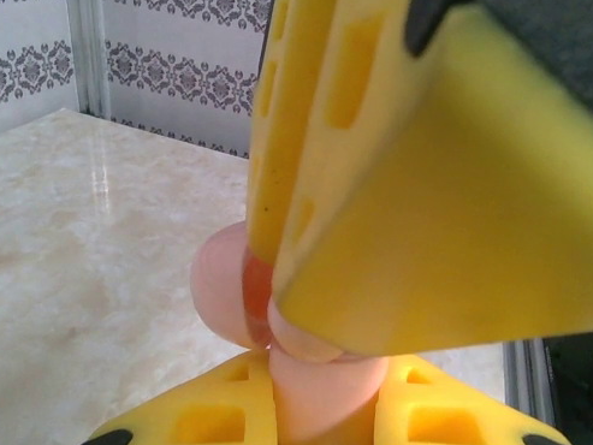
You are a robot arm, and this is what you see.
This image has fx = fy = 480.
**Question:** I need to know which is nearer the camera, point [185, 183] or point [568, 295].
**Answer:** It looks like point [568, 295] is nearer.

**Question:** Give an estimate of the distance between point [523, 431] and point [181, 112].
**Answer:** ~0.808 m

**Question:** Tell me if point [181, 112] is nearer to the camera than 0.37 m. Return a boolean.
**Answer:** false

